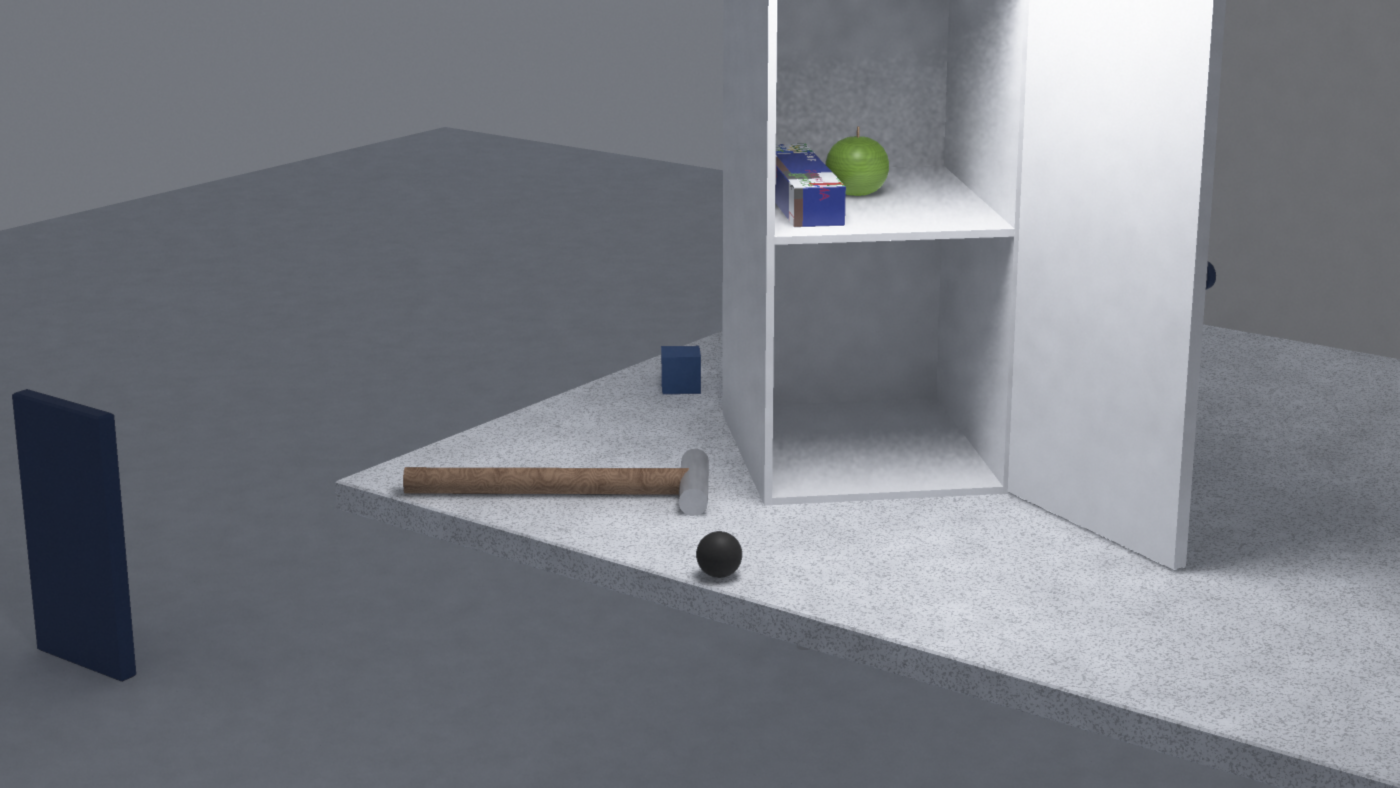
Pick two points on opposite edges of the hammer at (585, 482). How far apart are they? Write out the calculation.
Real span: about 28.6 cm
Opposite edges: (403, 482), (708, 482)
Span in the image = 708 - 403 = 305 px
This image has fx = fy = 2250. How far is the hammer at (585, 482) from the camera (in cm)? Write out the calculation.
Depth = focal length * real span / span in the image = 2250 * 28.6 / 305 = 211.0 cm
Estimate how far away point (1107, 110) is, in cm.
191.0
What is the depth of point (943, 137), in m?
2.285
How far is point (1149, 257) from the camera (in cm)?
189.5
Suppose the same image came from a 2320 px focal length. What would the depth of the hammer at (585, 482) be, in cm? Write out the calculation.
Depth = focal length * real span / span in the image = 2320 * 28.6 / 305 = 217.5 cm
